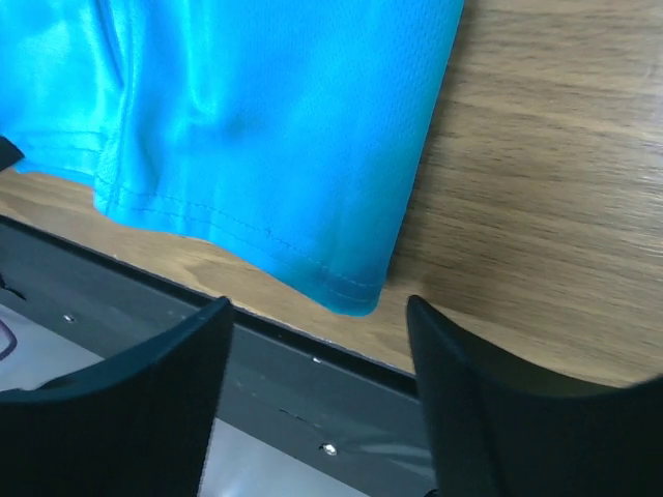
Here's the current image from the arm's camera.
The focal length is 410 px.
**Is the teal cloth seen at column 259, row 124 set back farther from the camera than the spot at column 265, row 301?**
No

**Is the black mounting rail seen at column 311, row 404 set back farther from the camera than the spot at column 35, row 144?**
Yes

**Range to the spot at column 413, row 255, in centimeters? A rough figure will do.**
Depth: 14 cm.

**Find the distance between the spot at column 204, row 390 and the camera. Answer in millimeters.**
Estimated at 113 mm.

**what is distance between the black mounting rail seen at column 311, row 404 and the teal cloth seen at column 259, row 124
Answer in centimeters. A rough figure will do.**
Roughly 17 cm.

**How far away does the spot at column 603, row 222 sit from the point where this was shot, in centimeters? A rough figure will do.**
The spot at column 603, row 222 sits about 11 cm away.

